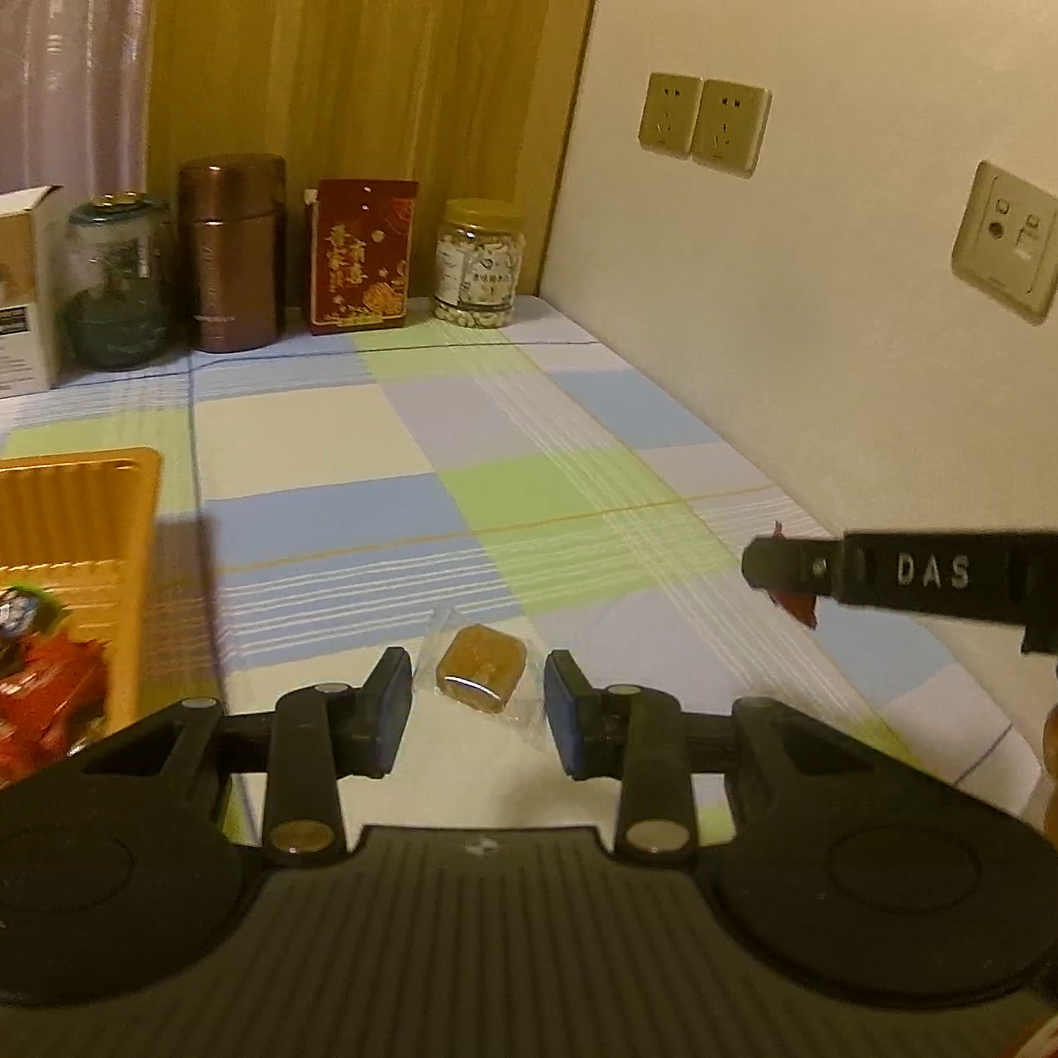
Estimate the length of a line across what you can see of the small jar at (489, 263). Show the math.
True size ~ 9.5 cm
Opposite edges: (436, 259), (521, 266)
Size in pixels = sqrt((521 - 436)**2 + (266 - 259)**2) = 85 px
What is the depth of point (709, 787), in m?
0.260
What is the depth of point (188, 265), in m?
0.512
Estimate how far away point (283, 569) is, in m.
0.348
